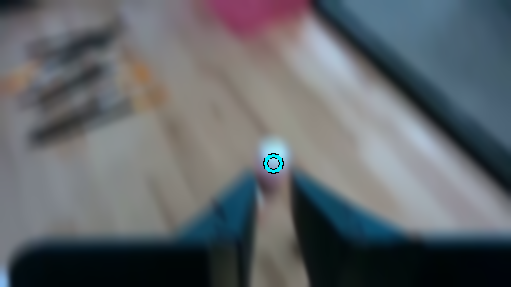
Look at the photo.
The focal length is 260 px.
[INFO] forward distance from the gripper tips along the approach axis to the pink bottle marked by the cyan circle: 4.8 in
